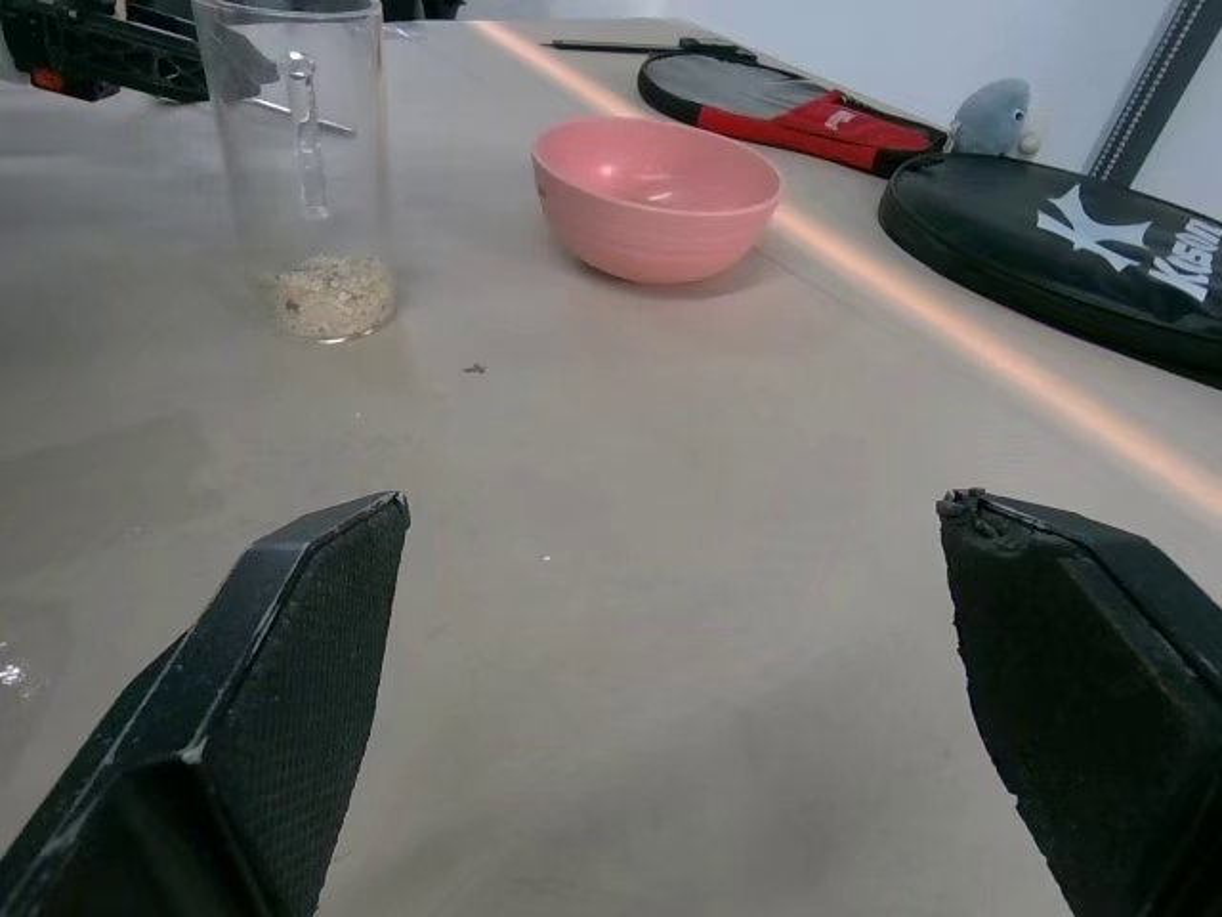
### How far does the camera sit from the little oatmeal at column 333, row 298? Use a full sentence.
The estimated depth of the little oatmeal at column 333, row 298 from the camera is 33.1 centimeters.

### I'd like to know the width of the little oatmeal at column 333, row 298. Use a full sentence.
In reality, the little oatmeal at column 333, row 298 is 3.8 centimeters wide.

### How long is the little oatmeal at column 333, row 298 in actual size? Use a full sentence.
The length of the little oatmeal at column 333, row 298 is about 5.4 centimeters.

